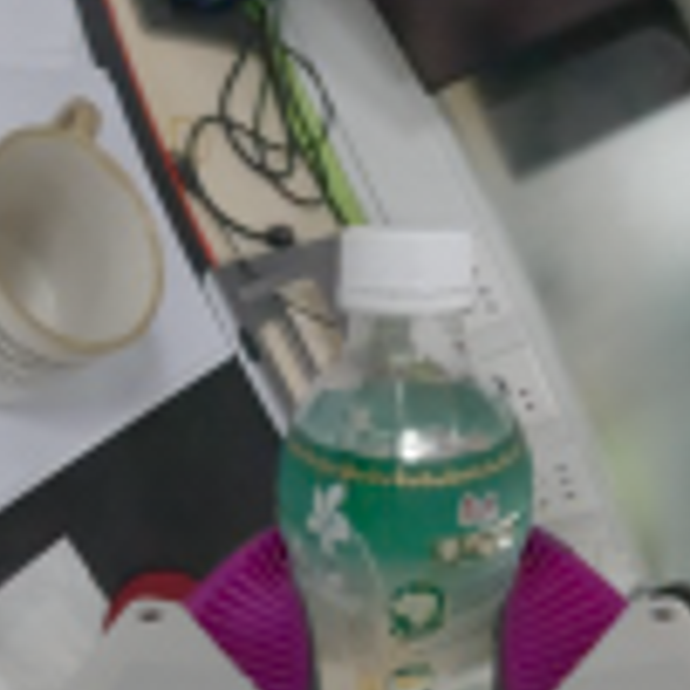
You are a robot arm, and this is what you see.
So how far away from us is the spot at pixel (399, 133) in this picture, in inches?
Depth: 22 inches.
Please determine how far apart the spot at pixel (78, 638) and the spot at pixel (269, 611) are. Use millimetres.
Somewhere around 175 millimetres.
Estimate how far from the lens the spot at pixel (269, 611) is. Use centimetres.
Somewhere near 11 centimetres.
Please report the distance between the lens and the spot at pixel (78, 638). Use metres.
0.22 metres.
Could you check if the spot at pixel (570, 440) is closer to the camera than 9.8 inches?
No.
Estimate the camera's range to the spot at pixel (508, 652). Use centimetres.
About 10 centimetres from the camera.
